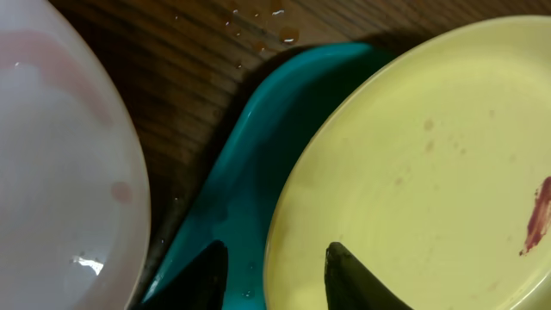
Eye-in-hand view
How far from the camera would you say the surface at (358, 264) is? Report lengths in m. 0.075 meters
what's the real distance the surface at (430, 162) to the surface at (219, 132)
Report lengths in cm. 10.1 centimeters
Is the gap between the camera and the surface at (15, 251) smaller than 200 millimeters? yes
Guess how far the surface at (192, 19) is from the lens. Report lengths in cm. 11.1 centimeters
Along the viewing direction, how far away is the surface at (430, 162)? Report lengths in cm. 13.5 centimeters
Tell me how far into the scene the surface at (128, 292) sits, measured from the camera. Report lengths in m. 0.114 meters
